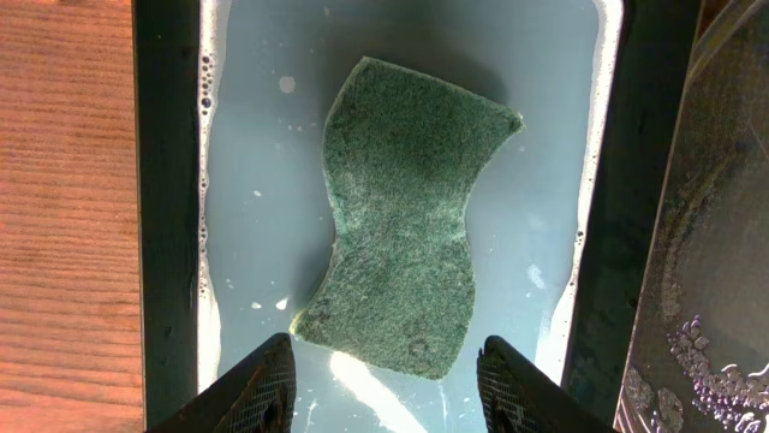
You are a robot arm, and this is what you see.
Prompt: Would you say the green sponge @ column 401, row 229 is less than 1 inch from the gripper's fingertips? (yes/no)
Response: No.

